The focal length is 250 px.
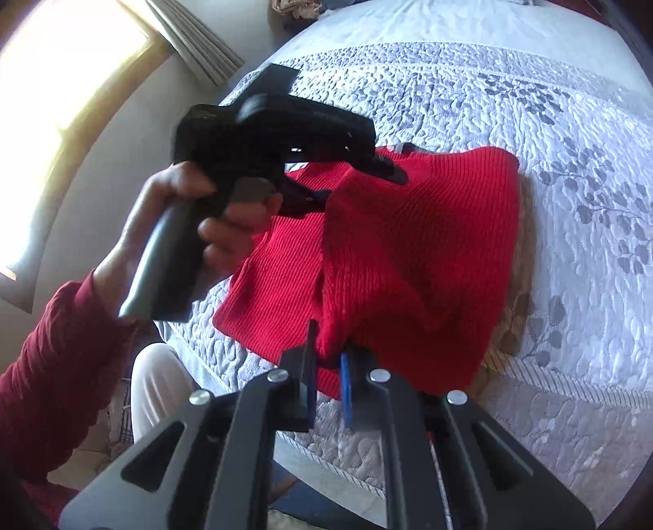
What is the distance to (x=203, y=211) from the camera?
132mm

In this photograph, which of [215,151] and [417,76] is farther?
[417,76]

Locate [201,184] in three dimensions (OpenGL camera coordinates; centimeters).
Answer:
(-7.5, 4.9, -12.9)

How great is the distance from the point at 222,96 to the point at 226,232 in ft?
4.48

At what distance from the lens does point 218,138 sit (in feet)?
0.40

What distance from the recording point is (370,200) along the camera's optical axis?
22.8 cm

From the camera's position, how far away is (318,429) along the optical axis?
204 millimetres

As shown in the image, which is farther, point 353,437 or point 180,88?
point 180,88

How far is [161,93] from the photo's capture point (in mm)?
808

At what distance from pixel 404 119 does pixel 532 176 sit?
0.20 metres

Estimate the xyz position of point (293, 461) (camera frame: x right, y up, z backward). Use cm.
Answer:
(-3.8, -21.2, -21.4)

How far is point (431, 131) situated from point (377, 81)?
8.07 inches

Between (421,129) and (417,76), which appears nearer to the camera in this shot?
(421,129)

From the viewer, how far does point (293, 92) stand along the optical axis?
0.48 m

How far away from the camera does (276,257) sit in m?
0.28

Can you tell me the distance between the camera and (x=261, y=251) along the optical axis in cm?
28.8

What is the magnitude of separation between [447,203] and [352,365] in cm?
17.6
